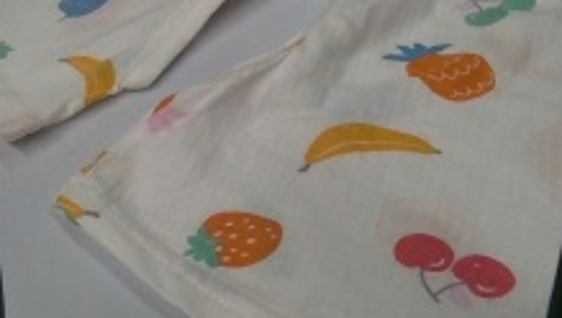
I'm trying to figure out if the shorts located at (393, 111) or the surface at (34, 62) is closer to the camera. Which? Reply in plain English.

Between the shorts located at (393, 111) and the surface at (34, 62), the one that comes first in depth is the shorts located at (393, 111).

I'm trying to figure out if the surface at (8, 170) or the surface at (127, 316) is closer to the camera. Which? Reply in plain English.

Between the surface at (8, 170) and the surface at (127, 316), the one that comes first in depth is the surface at (127, 316).

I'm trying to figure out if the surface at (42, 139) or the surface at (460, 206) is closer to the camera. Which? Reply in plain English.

Between the surface at (42, 139) and the surface at (460, 206), the one that comes first in depth is the surface at (460, 206).

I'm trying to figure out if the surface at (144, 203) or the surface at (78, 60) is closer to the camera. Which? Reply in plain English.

Between the surface at (144, 203) and the surface at (78, 60), the one that comes first in depth is the surface at (144, 203).

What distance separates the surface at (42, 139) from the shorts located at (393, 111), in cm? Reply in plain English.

In the real scene, the surface at (42, 139) and the shorts located at (393, 111) are separated by 14.0 cm, point to point.

